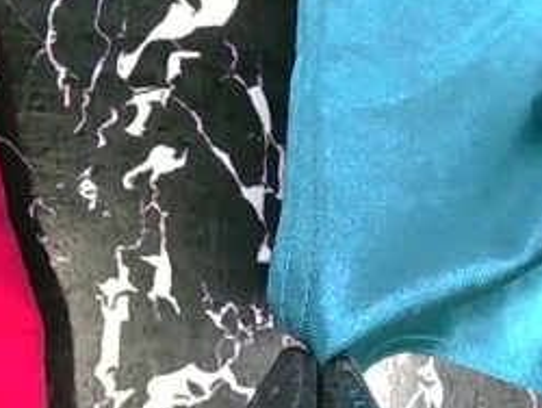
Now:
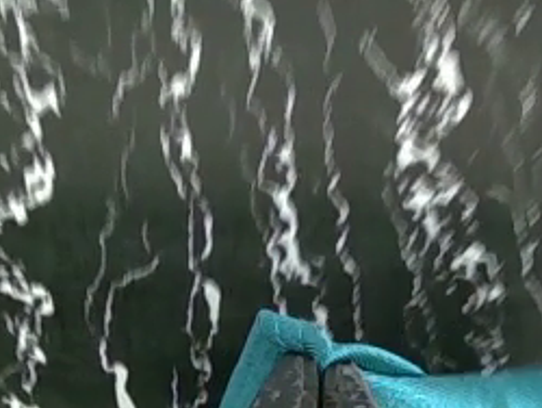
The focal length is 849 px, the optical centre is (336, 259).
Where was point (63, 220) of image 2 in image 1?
out of view
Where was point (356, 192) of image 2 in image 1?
out of view
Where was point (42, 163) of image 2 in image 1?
out of view
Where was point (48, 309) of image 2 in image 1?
out of view
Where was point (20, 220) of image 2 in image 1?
out of view
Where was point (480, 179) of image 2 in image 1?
out of view
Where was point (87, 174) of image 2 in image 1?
out of view
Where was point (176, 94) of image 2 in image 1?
out of view
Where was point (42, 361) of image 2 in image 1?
out of view
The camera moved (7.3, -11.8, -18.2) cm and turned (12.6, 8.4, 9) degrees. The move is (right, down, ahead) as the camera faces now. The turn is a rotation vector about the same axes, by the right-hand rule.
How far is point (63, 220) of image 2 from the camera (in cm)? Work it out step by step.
Same point in image 1: out of view, so can't triangulate
Depth ≈ 50.4 cm
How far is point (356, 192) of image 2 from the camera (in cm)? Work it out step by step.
Same point in image 1: out of view, so can't triangulate
Depth ≈ 56.7 cm
